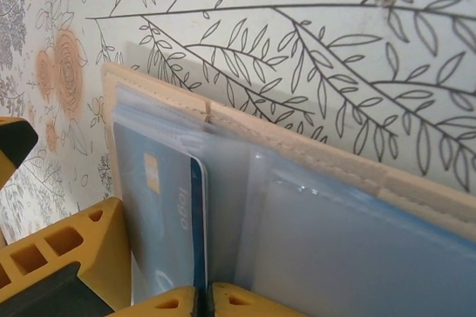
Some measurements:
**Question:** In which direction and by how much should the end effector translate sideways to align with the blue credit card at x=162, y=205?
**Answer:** left: 1.3 cm

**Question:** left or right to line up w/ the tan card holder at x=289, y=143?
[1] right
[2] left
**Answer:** [1] right

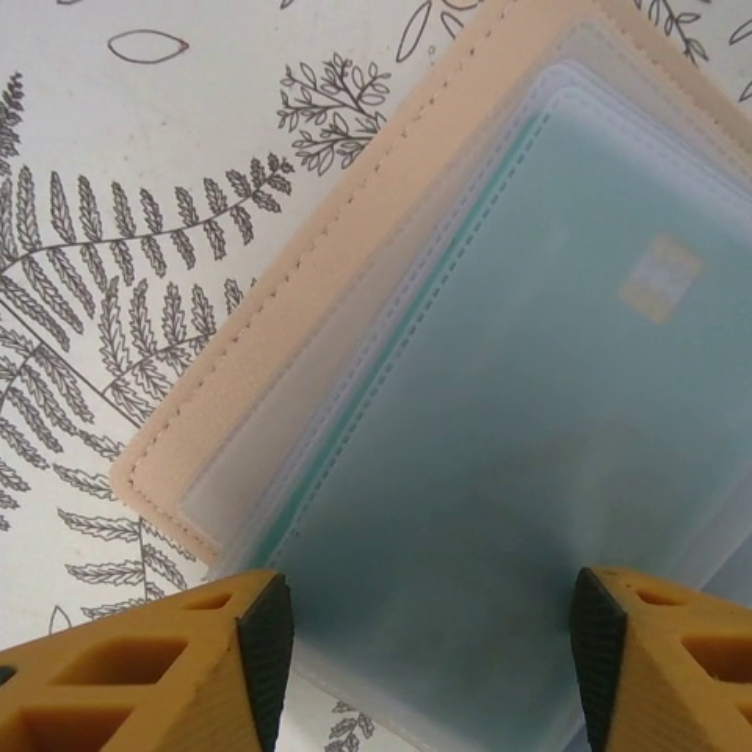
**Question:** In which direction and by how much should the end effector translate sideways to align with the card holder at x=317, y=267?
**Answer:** left: 1.8 cm

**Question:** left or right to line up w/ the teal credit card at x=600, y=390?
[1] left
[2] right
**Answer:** [2] right

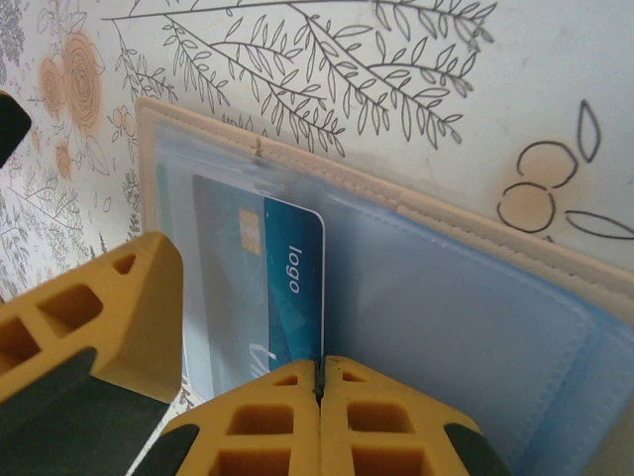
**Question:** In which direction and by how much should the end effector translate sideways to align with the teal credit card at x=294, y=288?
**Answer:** left: 0.7 cm

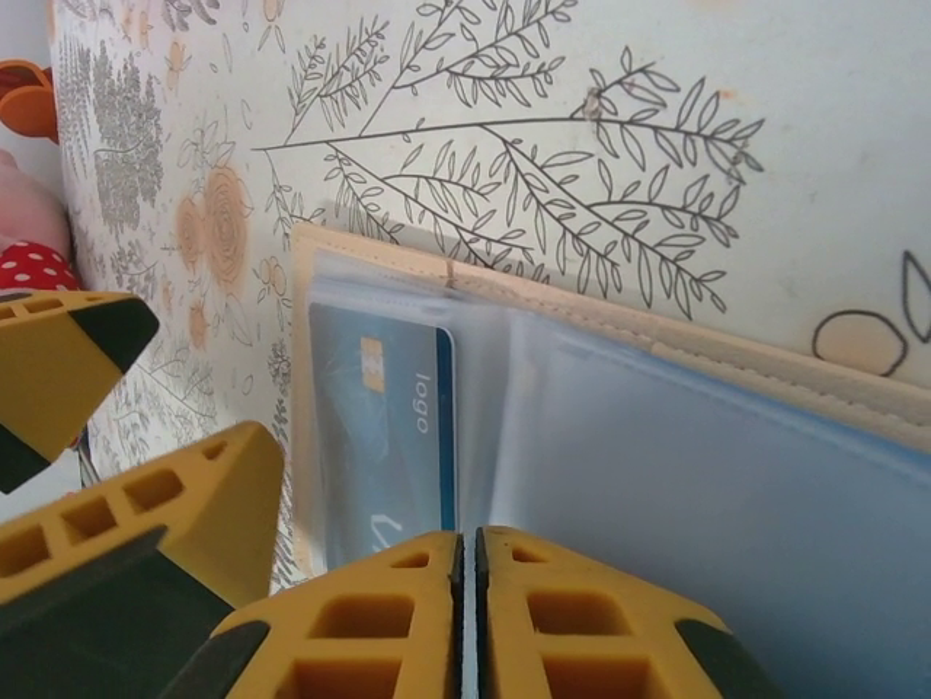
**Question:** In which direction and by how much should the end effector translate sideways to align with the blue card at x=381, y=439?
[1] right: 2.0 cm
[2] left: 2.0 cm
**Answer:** [2] left: 2.0 cm

